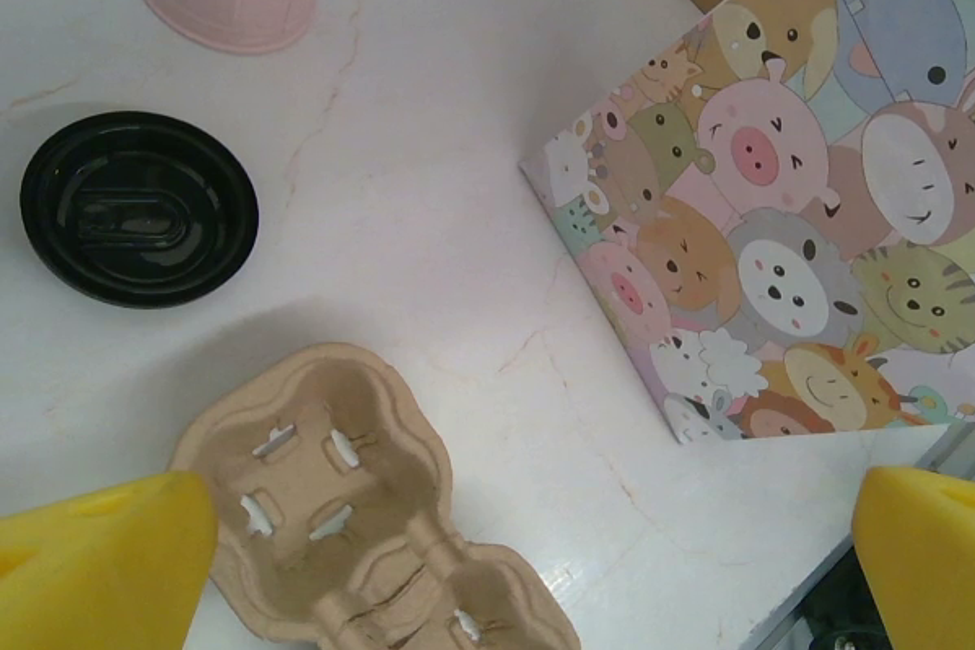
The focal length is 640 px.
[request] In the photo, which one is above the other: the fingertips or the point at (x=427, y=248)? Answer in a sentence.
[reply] In the photo, the point at (x=427, y=248) is above the fingertips.
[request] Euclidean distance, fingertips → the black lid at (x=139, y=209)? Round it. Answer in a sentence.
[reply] The straight-line distance between the gripper tips and the black lid at (x=139, y=209) is 0.27 metres.
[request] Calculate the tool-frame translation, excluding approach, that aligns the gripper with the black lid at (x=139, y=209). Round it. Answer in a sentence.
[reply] To line the gripper up with the black lid at (x=139, y=209) in its own frame, it should move 0.18 metres to the left and 0.03 metres down.
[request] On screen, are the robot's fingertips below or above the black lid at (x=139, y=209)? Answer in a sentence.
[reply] In the shot, the robot's fingertips are below the black lid at (x=139, y=209).
